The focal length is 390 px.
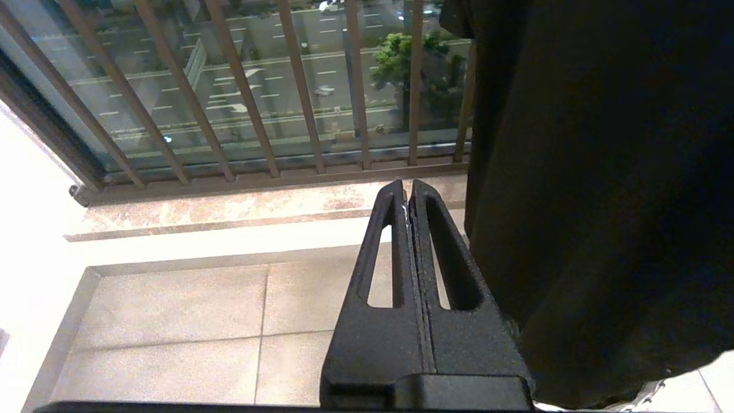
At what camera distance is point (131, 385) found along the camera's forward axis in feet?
3.515

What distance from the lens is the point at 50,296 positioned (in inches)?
43.31

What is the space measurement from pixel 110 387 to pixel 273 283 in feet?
1.664

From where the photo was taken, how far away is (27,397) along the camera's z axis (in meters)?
1.033

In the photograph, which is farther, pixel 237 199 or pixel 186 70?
pixel 237 199

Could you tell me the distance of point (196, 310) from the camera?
118.5 centimetres

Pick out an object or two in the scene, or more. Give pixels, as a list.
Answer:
- black garment [611, 186]

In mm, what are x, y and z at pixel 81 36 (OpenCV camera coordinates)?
(-554, -330, 770)

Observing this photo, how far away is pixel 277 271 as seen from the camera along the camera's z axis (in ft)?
4.088

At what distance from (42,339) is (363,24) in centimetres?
119.9

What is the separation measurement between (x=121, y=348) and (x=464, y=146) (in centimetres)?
113.0

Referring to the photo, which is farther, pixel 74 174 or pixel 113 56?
pixel 74 174

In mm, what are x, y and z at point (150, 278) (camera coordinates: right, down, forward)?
(-689, 229, 1260)

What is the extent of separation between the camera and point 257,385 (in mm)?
1049

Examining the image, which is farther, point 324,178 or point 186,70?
point 324,178

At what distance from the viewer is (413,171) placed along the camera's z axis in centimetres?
107.5

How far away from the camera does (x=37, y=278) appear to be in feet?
3.452

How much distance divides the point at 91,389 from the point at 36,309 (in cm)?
26.4
